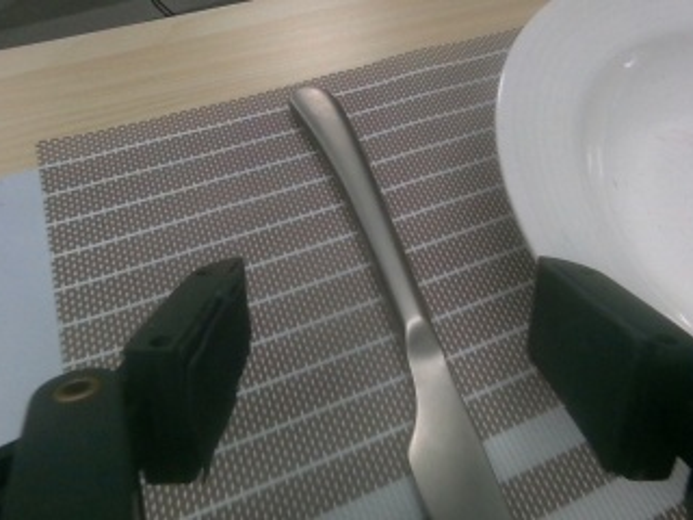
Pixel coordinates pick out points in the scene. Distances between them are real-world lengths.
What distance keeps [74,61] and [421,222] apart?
0.180 metres

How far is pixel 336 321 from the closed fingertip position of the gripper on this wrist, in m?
0.036

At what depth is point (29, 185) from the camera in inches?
6.37

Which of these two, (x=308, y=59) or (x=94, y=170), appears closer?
(x=94, y=170)

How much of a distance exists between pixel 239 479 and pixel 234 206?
0.087 m

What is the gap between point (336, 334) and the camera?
0.143 meters

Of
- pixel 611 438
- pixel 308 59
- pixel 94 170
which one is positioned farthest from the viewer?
pixel 308 59

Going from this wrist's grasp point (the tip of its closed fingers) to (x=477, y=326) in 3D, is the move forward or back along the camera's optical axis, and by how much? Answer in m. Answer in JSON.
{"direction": "forward", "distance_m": 0.033}

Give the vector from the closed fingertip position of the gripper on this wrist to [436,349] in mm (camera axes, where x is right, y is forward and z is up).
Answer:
(18, 27, -19)

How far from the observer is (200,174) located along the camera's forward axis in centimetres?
16.8

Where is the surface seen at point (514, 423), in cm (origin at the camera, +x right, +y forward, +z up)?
(4.8, 13.3, -4.6)

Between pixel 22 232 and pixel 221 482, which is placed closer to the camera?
pixel 221 482

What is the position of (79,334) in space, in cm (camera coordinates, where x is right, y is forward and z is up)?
(-8.0, 13.9, -2.2)

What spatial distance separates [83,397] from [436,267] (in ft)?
0.373

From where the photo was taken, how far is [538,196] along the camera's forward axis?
0.131 metres

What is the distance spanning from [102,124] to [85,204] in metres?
0.057

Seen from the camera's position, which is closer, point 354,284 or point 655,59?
point 354,284

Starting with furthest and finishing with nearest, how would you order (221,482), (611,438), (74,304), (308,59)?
(308,59) → (74,304) → (221,482) → (611,438)

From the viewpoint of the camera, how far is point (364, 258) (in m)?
0.156

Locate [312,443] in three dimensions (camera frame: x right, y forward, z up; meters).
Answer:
(-0.009, 0.128, -0.050)

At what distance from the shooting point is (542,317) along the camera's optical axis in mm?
93

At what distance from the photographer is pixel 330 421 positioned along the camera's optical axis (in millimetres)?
131

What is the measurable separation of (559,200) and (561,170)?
0.042 ft

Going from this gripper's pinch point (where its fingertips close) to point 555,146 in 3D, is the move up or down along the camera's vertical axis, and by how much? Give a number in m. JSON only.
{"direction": "up", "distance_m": 0.042}

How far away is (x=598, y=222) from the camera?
13.6cm

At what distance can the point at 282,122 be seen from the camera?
18.1 centimetres

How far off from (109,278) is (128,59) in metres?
0.125
